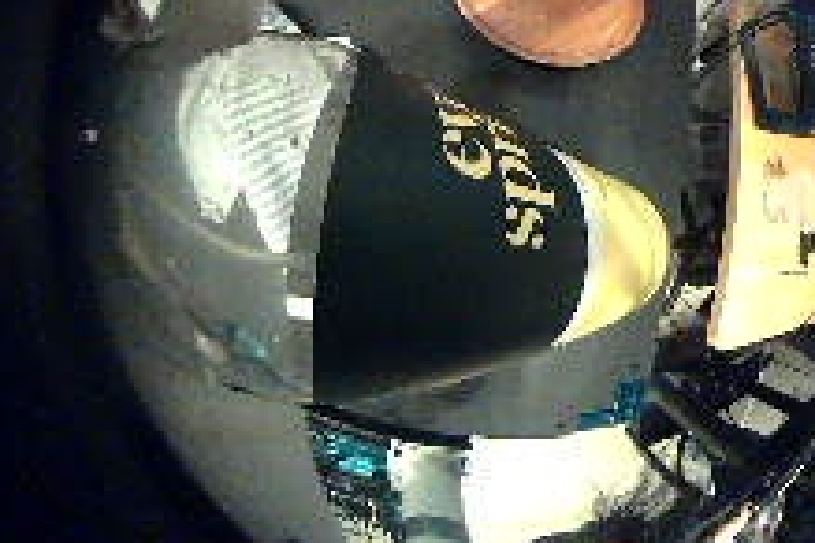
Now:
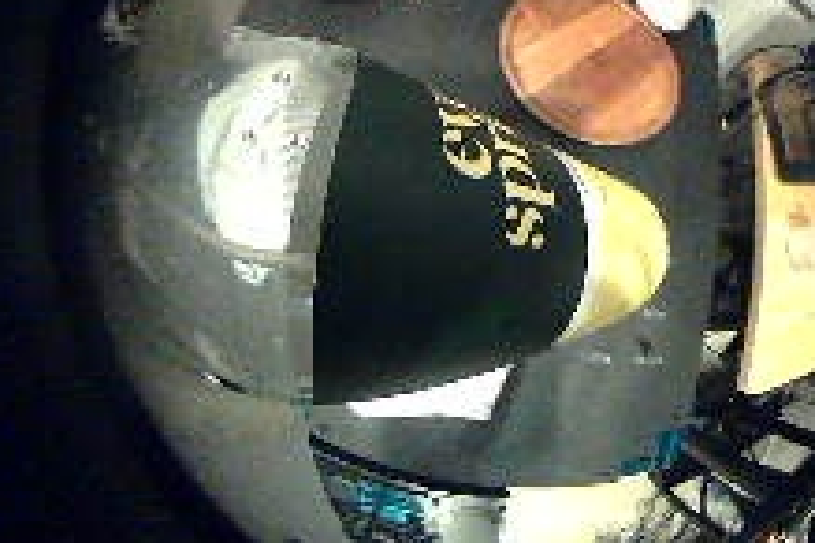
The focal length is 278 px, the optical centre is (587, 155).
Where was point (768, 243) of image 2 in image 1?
[743, 189]
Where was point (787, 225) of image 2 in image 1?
[763, 172]
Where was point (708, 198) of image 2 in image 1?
[678, 130]
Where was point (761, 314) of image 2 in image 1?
[733, 263]
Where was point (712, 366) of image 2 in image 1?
[688, 321]
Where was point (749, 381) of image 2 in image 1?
[720, 334]
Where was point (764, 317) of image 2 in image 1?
[737, 268]
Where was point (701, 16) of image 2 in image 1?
out of view
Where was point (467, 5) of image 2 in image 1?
out of view
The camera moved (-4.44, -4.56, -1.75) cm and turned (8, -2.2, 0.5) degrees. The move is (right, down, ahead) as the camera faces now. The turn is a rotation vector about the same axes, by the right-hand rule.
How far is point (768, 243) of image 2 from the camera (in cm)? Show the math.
Match in image 1: (743, 189)
Lens distortion: too large to triangulate
Depth by eye: about 45.6 cm
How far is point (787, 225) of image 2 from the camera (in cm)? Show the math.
Match in image 1: (763, 172)
Lens distortion: too large to triangulate
Depth by eye: about 49.0 cm
